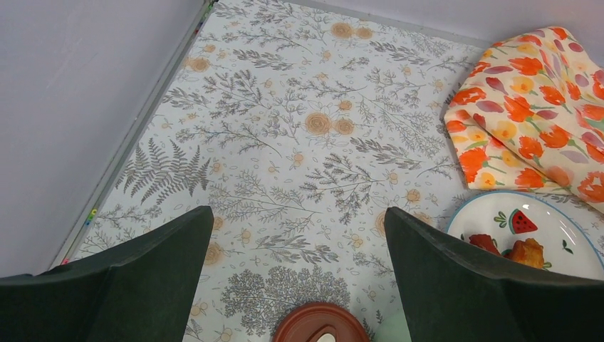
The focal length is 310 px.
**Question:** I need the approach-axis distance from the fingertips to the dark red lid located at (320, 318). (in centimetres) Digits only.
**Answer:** 1.6

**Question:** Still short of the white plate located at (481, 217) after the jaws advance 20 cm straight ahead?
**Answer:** No.

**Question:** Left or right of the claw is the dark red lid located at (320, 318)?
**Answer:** right

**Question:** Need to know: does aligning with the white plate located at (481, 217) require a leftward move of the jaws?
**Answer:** No.

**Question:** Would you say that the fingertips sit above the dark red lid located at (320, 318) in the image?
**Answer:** Yes.

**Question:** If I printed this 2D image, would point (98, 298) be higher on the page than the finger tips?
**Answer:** No.

